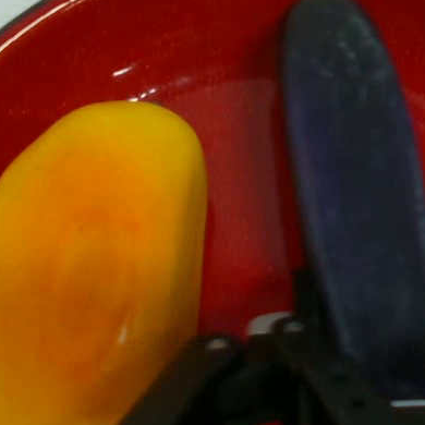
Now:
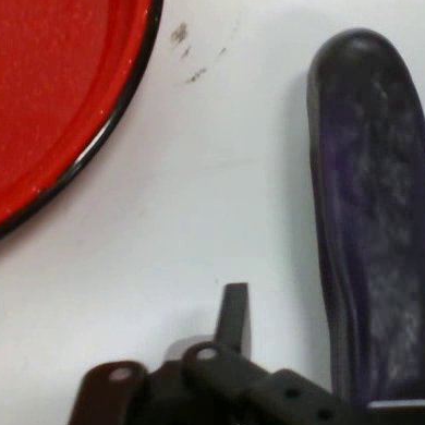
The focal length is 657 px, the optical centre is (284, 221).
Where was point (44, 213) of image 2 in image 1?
out of view
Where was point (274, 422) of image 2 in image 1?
on the gripper
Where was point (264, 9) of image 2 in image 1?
out of view
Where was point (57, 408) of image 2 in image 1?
out of view
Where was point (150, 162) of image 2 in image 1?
out of view
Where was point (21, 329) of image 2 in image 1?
out of view
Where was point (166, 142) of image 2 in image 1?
out of view
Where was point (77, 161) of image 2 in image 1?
out of view
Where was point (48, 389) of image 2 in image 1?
out of view
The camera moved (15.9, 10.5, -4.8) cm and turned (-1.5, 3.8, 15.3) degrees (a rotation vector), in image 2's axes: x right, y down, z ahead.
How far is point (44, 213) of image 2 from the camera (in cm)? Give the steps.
In image 1: out of view, so can't triangulate
Depth by eye ≈ 25.8 cm
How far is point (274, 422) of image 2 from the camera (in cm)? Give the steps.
In image 1: it moves with the camera, so can't triangulate
Depth by eye ≈ 11.0 cm
